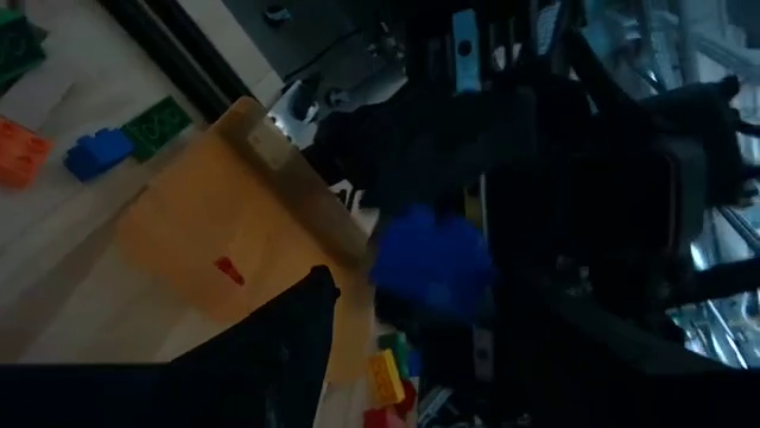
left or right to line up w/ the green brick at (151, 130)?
left

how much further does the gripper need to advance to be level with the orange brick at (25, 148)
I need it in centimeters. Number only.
15.1

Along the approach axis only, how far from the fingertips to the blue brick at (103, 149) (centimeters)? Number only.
18.3

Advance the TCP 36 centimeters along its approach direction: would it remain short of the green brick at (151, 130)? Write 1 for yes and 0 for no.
0

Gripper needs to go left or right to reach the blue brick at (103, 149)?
left

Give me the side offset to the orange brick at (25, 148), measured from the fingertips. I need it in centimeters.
24.4 to the left

